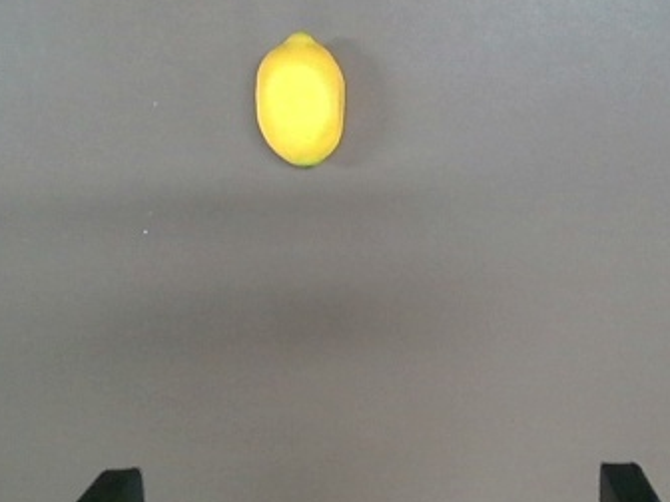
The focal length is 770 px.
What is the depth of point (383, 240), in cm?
58.3
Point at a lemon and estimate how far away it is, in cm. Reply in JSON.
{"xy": [302, 76], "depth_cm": 51.4}
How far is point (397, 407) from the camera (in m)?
0.60
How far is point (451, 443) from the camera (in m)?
0.61
